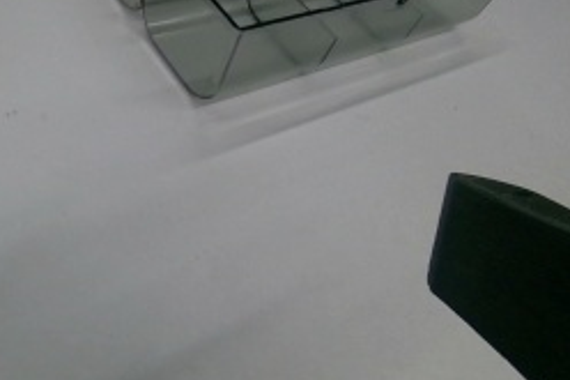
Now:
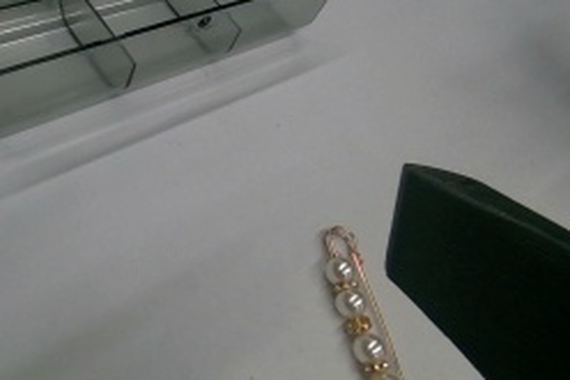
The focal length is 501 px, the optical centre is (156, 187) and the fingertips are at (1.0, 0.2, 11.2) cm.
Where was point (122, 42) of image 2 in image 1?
[334, 13]
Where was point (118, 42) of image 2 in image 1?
[333, 12]
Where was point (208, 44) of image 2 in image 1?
[378, 34]
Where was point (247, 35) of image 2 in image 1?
[425, 22]
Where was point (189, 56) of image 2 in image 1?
[365, 42]
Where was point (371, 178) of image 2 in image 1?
[556, 161]
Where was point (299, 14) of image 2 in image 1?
[469, 6]
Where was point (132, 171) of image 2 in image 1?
[328, 139]
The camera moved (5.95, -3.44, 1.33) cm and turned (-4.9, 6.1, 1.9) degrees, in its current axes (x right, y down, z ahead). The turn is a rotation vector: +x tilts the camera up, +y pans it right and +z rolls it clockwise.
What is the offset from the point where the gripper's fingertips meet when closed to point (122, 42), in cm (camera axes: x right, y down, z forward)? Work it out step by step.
Match in image 1: (334, 13)
Lens distortion: small
With the camera's turn undone = (334, 13) rotated by (4.9, -6.1, -1.9) degrees = (274, -35)
Disparity in x = 274 − 122 = 152 px
Pixels from centre = 274 − 156 = 118 px
Depth = (focal length × move right − pixels from centre × move ahead) / disparity = (501 × 5.95 − 118 × 1.33) / 152 = (2980.95 − 156.94) / 152 = 2824.01 / 152 = 18.6 cm
Right of the camera = (x − centre x) × depth / focal length = (122 − 156) × 18.6 / 501 = -1.3 cm
Down from the camera = (y − centre y) × depth / focal length = (42 − 187) × 18.6 / 501 = -5.4 cm
Offset = (right, down, depth) − fingertips = (-1.3, -5.4, 18.6) − (1.0, 0.2, 11.2) = (-2.3, -5.6, 7.4) cm
Would closing now pinch that exact spot? no
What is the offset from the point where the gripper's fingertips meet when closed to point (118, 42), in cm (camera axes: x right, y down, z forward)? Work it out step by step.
Match in image 1: (333, 12)
Lens distortion: small
With the camera's turn undone = (333, 12) rotated by (4.9, -6.1, -1.9) degrees = (273, -36)
Disparity in x = 273 − 118 = 155 px
Pixels from centre = 273 − 156 = 117 px
Depth = (focal length × move right − pixels from centre × move ahead) / disparity = (501 × 5.95 − 117 × 1.33) / 155 = (2980.95 − 155.61) / 155 = 2825.34 / 155 = 18.2 cm
Right of the camera = (x − centre x) × depth / focal length = (118 − 156) × 18.2 / 501 = -1.4 cm
Down from the camera = (y − centre y) × depth / focal length = (42 − 187) × 18.2 / 501 = -5.3 cm
Offset = (right, down, depth) − fingertips = (-1.4, -5.3, 18.2) − (1.0, 0.2, 11.2) = (-2.4, -5.5, 7.0) cm
Would closing now pinch that exact spot? no
